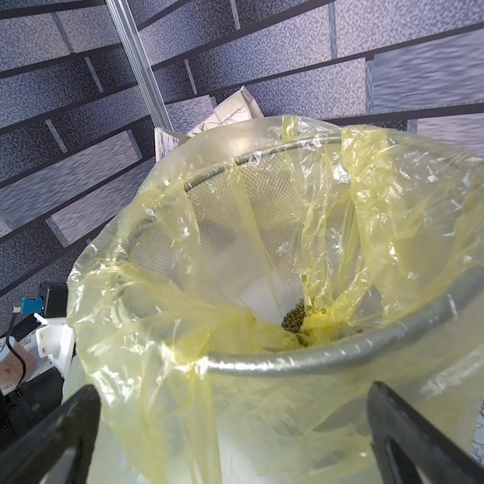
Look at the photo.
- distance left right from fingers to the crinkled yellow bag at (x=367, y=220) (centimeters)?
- About 11.7 centimeters to the right, I think.
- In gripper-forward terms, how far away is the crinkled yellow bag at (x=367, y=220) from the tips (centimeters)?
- Around 15.6 centimeters to go.
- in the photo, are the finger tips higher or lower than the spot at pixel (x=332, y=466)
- In the photo, the finger tips appear higher than the spot at pixel (x=332, y=466).
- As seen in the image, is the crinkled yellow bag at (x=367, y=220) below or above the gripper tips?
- In the image, the crinkled yellow bag at (x=367, y=220) is above the gripper tips.
